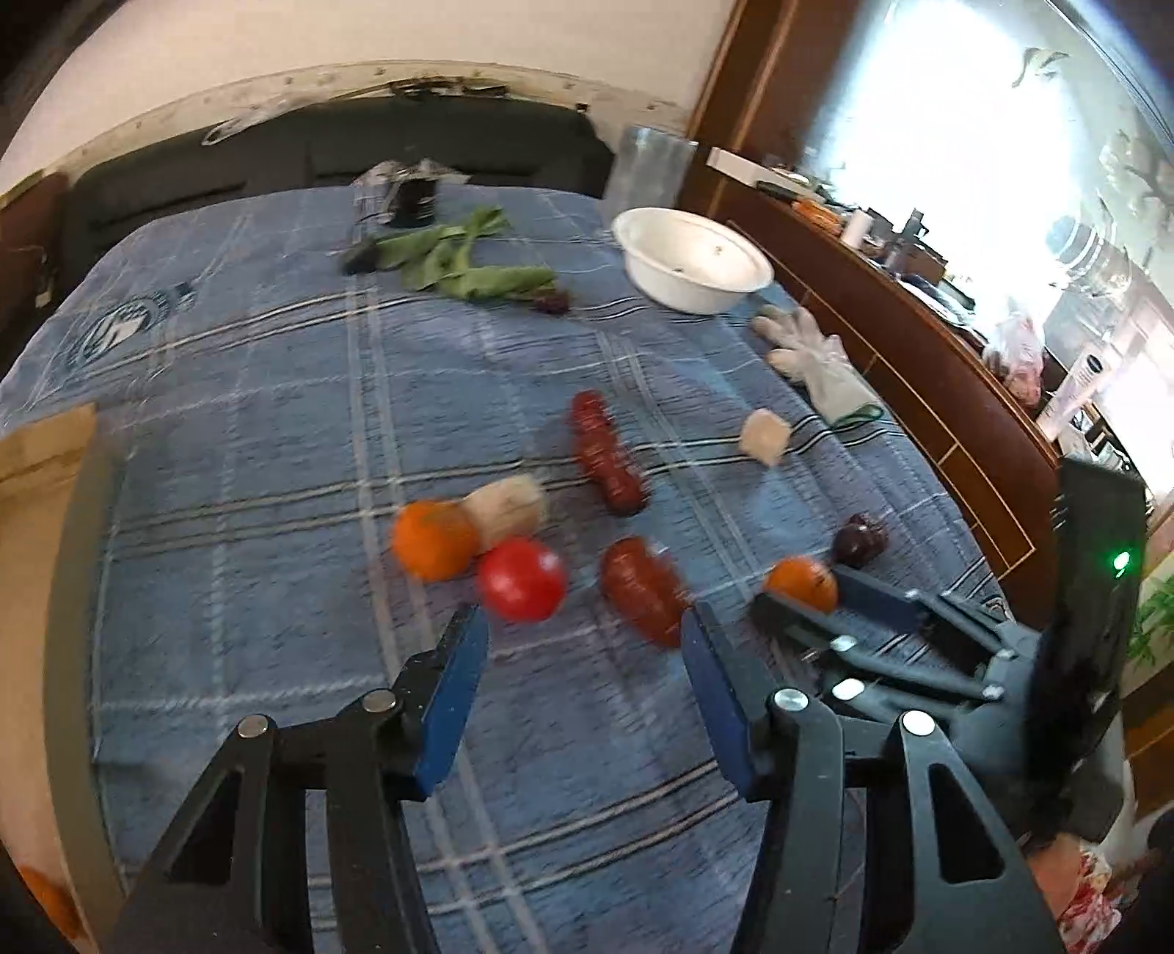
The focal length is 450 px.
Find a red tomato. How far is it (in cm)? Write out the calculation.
Pixel: (519, 574)
Edges: (482, 556), (560, 603)
Size in the image = √((560 − 482)² + (603 − 556)²) = 91 px
True size ≈ 3.2 cm
Distance = focal length × true size ÷ size in the image = 450 × 3.2 ÷ 91 = 15.8 cm
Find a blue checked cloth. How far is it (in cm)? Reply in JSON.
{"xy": [279, 402], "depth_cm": 19.6}
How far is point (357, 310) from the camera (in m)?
0.257
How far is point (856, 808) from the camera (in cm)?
13.4
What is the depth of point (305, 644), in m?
0.134
